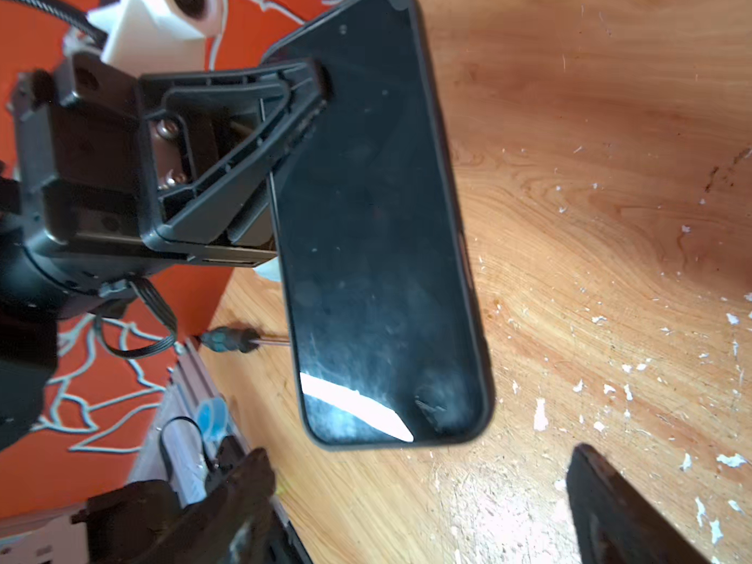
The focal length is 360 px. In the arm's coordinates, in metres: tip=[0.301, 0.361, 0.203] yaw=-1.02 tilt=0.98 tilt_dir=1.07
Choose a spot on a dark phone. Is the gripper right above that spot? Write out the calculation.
Dark phone: pixel (378, 286)
Going straight down, the gripper lands at: (595, 428)
Gap right in the picture ≈ -0.017 m
Gap up in the picture ≈ 0.047 m
Picture right, in the arm's axes = (cos(yaw), sin(yaw)) = (cos(-1.02), sin(-1.02)) = (0.523, -0.852)
Picture up, in the arm's axes = (-sin(yaw), cos(yaw)) = (0.852, 0.523)
Move = gap right × picture right + gap up × picture up = -0.017 × (0.523, -0.852) + 0.047 × (0.852, 0.523) = (0.031, 0.039) m
Target = tip + move = (0.301, 0.361) + (0.031, 0.039) = (0.332, 0.400) m
Length of the move = √(0.031² + 0.039²) = 0.050 m
Lined up (within 0.02 m)? 0.050 ≥ 0.02, so no
